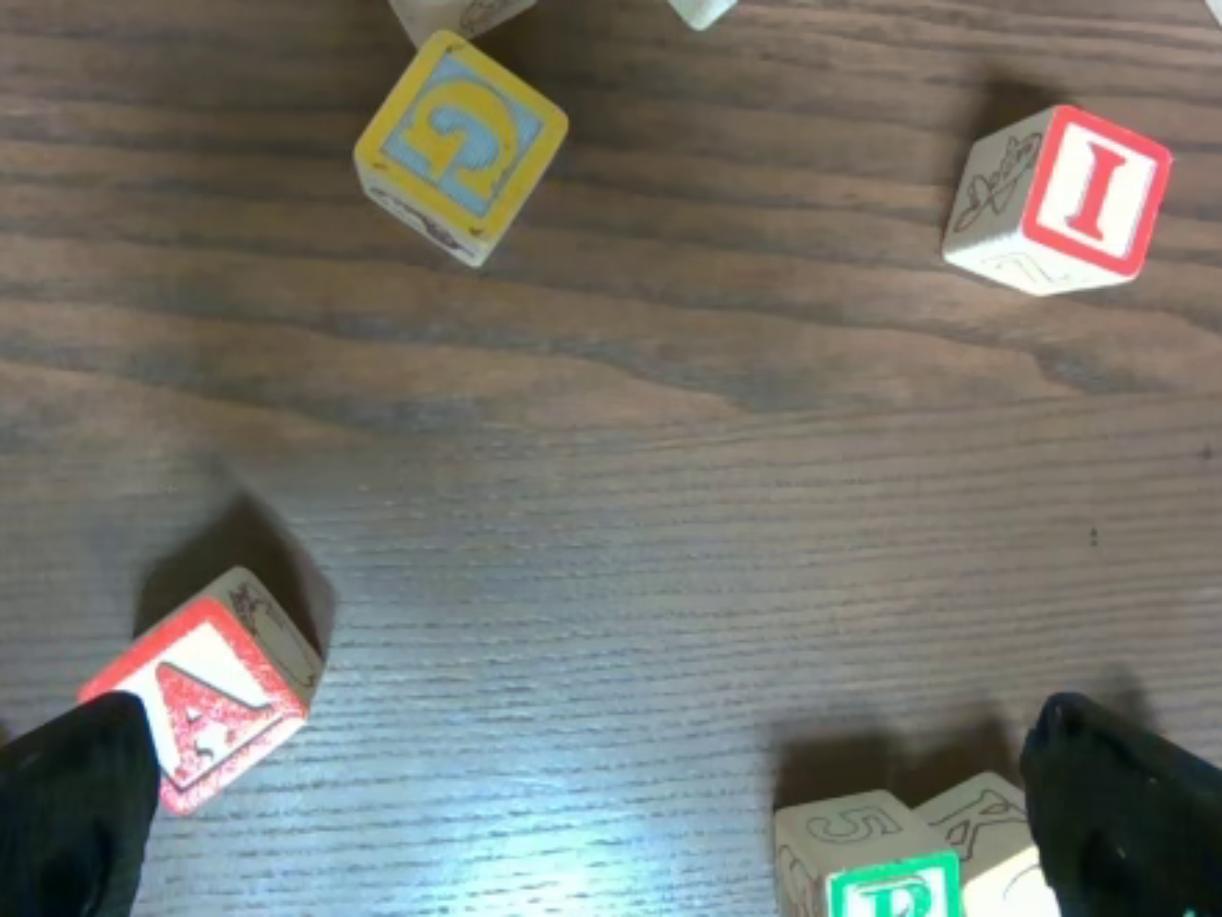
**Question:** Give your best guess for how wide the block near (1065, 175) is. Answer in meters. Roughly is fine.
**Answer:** About 0.04 m

